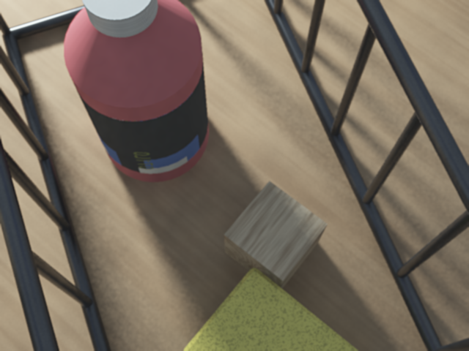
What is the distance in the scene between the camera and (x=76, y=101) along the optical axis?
40.4cm

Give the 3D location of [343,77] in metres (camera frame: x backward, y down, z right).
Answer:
(-0.410, -0.062, 0.069)

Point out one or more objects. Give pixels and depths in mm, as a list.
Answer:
- cube (273, 235): 335 mm

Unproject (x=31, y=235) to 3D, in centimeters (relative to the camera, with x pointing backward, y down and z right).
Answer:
(-37.4, 3.4, -11.7)

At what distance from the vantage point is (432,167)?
15.33 inches

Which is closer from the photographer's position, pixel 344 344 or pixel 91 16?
pixel 91 16

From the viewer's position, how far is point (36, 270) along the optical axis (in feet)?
0.77

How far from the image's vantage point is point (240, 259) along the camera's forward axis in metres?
0.36

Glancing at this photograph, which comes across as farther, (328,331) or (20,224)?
(328,331)

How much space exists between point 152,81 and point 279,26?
15.2 centimetres

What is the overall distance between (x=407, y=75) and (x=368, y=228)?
0.444 feet

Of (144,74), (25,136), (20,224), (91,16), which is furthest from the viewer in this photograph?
(25,136)

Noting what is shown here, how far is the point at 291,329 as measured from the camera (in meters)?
0.33

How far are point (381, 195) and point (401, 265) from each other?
46 millimetres

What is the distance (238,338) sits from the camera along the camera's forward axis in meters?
0.32

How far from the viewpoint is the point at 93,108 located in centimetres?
30.7

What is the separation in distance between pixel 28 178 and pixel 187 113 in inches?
3.24

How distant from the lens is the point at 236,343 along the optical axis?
1.060 feet
